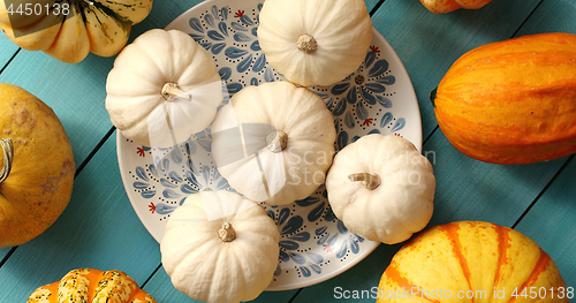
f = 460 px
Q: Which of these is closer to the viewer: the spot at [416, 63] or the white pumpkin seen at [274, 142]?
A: the white pumpkin seen at [274, 142]
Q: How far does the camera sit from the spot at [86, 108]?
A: 380 millimetres
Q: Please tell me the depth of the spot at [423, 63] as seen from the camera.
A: 381 millimetres
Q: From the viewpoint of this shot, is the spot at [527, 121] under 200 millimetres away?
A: nope
